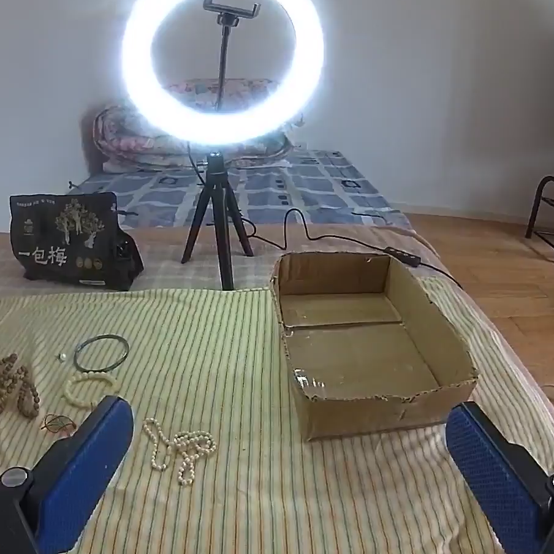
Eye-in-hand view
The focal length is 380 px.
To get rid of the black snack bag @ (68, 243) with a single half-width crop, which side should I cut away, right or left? Left.
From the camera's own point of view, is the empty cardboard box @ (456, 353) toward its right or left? Right.
